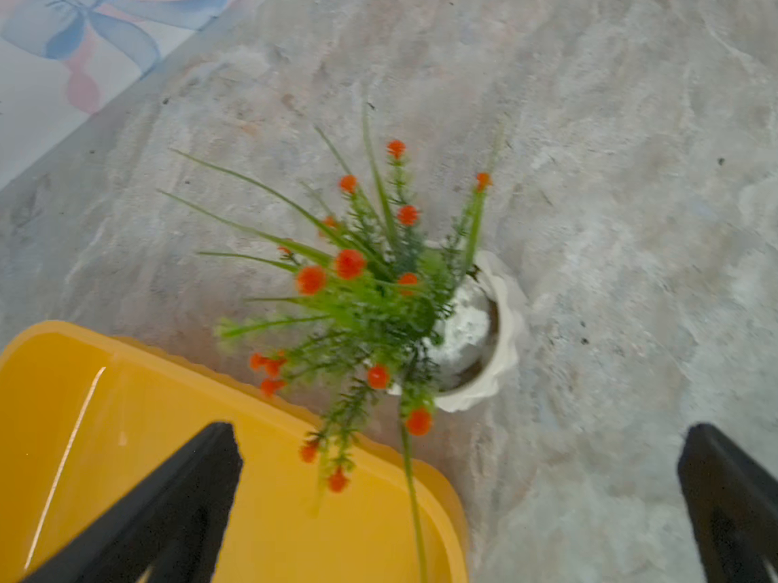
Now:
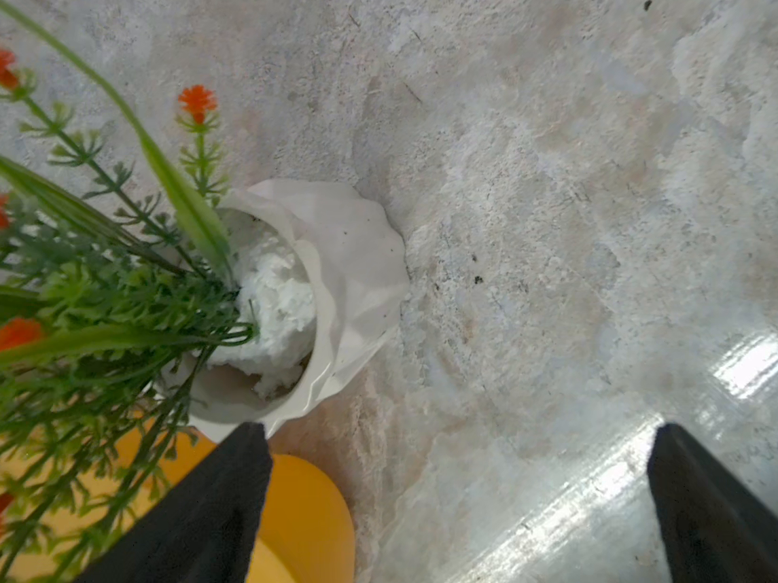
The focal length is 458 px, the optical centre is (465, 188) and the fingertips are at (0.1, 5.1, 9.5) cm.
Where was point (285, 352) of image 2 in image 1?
[459, 359]
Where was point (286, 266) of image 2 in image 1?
[466, 298]
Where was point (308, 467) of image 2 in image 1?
[434, 476]
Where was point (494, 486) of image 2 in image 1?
[585, 518]
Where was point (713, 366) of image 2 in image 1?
[772, 437]
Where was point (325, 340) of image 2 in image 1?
[504, 346]
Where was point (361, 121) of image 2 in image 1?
[506, 213]
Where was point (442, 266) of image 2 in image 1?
[557, 326]
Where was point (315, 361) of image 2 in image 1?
[494, 361]
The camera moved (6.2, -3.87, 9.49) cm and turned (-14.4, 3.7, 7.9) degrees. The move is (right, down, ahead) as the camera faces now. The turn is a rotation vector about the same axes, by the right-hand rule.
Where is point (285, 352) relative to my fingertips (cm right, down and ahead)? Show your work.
Same point in image 1: (459, 359)
Lens distortion: small
Without the rotation = (459, 359) rotated by (14.4, -3.7, -7.9) degrees = (445, 238)
Disparity in x = 445 - 285 = 160 px
Pixels from centre = 445 - 465 = -20 px
Depth = (focal length * move right - pixels from centre * move ahead) / disparity = (458 * 6.2 - (-20) * 9.49) / 160 = (2839.6 - (-189.8)) / 160 = 3029.4 / 160 = 18.9 cm
Right of the camera ~ -7.4 cm
Down from the camera ~ 6.3 cm
From the fingertips = (right, down, depth) - fingertips = (-7.4, 6.3, 18.9) - (0.1, 5.1, 9.5) = (-7.5, 1.2, 9.4) cm
Between the fingers? no
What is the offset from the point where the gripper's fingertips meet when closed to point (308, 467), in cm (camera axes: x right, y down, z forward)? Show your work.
Same point in image 1: (434, 476)
Lens distortion: small
Without the rotation = (434, 476) rotated by (14.4, -3.7, -7.9) degrees = (438, 339)
Disparity in x = 438 - 308 = 130 px
Pixels from centre = 438 - 465 = -27 px
Depth = (focal length * move right - pixels from centre * move ahead) / disparity = (458 * 6.2 - (-27) * 9.49) / 130 = (2839.6 - (-256.23)) / 130 = 3095.83 / 130 = 23.8 cm
Right of the camera ~ -8.1 cm
Down from the camera ~ 13.6 cm
From the fingertips = (right, down, depth) - fingertips = (-8.1, 13.6, 23.8) - (0.1, 5.1, 9.5) = (-8.2, 8.5, 14.3) cm
Between the fingers? no
